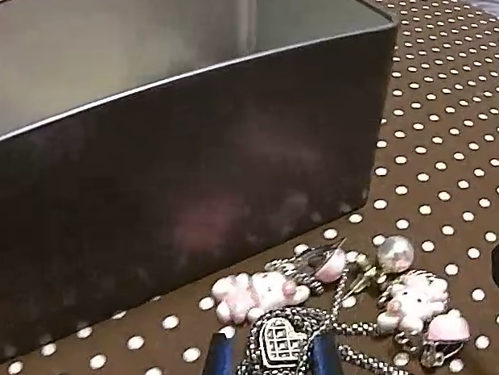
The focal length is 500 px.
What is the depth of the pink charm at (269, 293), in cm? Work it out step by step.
True size ≈ 2.6 cm
Edges: (217, 304), (305, 286)
Size in the image = √((305 - 217)² + (304 - 286)²) = 90 px
Distance from the camera = focal length × true size / size in the image = 500 × 2.6 / 90 = 14.4 cm
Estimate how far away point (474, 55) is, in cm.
26.3
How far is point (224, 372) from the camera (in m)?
0.102
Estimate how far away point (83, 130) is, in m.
0.095
